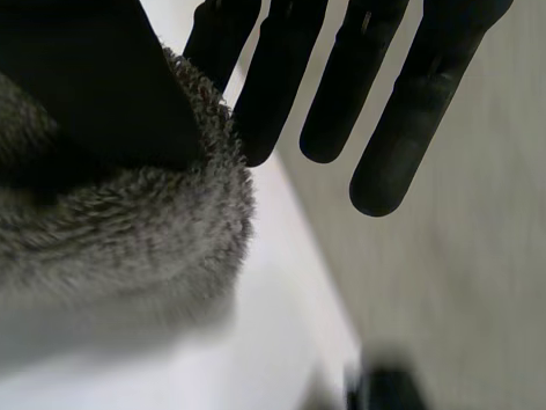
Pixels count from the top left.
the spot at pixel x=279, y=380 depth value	40.2 cm.
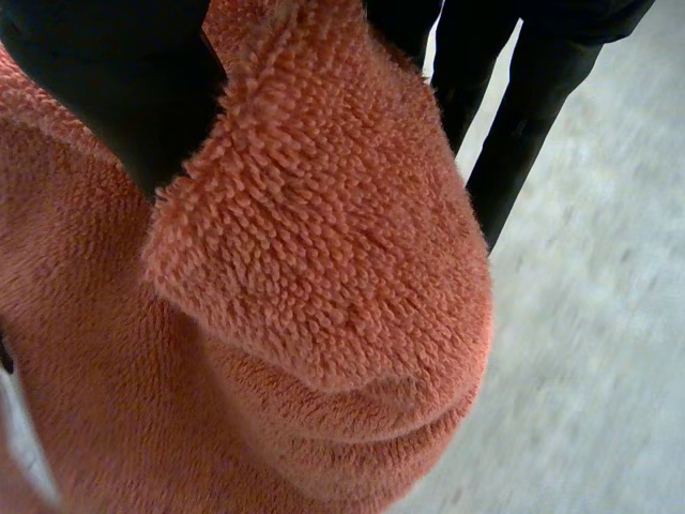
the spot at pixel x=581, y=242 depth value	60.7 cm.
